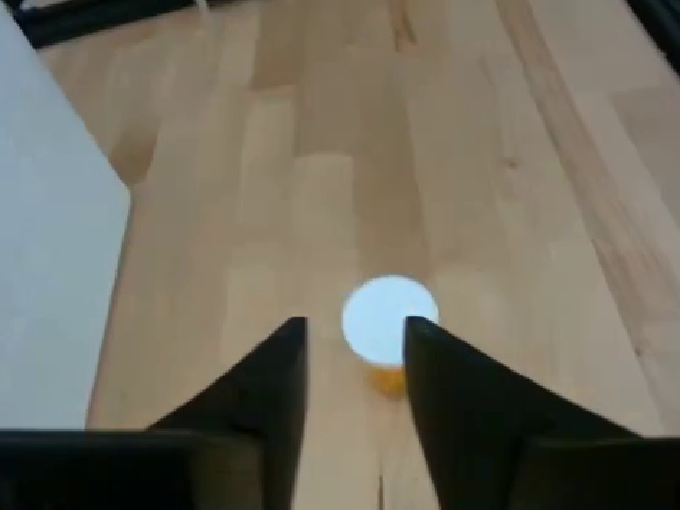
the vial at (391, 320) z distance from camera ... 22 centimeters
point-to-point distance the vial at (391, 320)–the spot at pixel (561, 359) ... 11 centimeters
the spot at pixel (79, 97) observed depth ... 52 centimeters
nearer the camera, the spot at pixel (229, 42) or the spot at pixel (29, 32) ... the spot at pixel (229, 42)
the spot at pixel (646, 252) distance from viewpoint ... 29 centimeters
